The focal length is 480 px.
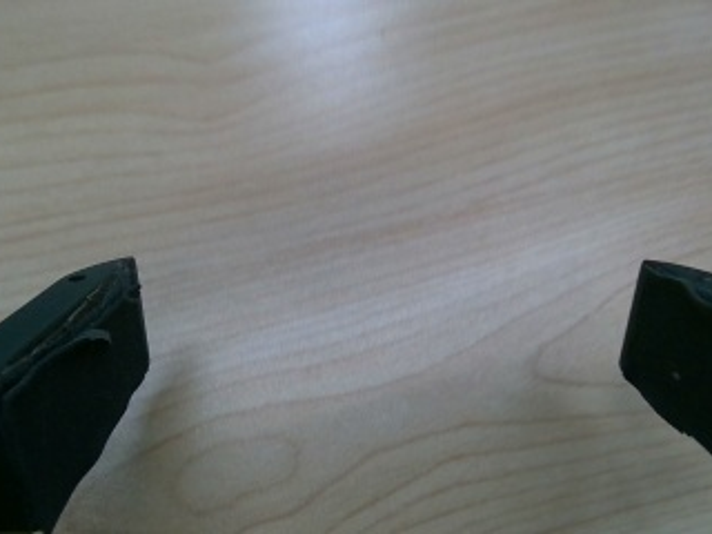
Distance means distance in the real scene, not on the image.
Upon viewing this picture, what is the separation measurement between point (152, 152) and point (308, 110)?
0.046 metres

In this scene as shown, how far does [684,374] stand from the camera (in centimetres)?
7.8

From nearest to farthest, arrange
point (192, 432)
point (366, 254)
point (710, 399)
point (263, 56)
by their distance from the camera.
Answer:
1. point (710, 399)
2. point (192, 432)
3. point (366, 254)
4. point (263, 56)

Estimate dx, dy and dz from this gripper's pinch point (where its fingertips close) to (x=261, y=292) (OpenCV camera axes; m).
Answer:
(-0.027, 0.004, 0.003)

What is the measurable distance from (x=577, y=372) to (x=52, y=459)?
10.3cm

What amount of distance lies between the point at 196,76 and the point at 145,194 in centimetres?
4.5

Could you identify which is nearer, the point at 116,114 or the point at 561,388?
the point at 561,388

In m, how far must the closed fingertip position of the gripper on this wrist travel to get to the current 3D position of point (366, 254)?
0.011

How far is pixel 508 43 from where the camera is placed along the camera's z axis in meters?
0.161

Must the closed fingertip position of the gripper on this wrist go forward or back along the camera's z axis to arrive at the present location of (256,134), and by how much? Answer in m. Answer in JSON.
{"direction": "forward", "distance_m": 0.024}

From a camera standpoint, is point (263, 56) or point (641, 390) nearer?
point (641, 390)

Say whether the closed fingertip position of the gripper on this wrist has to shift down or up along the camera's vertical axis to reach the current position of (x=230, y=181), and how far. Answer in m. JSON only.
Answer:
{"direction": "up", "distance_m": 0.025}

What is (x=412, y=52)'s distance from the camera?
156 mm

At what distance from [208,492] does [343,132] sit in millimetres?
98

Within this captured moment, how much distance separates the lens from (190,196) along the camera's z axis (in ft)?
0.412

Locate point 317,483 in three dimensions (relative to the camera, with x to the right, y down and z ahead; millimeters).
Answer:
(-8, 44, 97)

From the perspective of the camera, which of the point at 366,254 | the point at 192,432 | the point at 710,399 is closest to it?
the point at 710,399

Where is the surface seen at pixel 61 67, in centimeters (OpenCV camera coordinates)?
(-9.1, -6.2, 14.4)

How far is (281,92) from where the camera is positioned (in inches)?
5.68

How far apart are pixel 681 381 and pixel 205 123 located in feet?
0.415

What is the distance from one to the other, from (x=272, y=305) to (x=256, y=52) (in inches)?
3.43

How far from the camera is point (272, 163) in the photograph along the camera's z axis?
0.132m

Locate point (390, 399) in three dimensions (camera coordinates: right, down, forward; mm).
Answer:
(7, 29, 106)

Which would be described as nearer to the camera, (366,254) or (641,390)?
(641,390)

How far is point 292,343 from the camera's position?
0.360 ft

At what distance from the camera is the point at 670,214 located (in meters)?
0.133

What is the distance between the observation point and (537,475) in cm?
10.1
